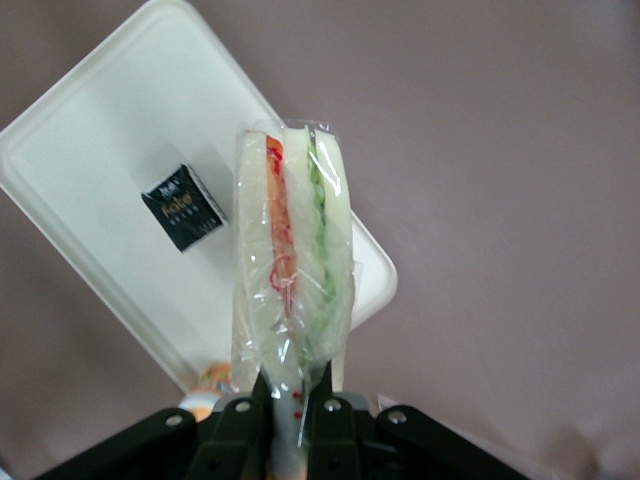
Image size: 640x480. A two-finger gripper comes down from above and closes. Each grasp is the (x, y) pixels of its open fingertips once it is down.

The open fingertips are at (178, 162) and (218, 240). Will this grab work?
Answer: Yes

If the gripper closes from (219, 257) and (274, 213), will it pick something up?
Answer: No

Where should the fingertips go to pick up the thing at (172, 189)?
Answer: [[160, 229], [219, 186]]

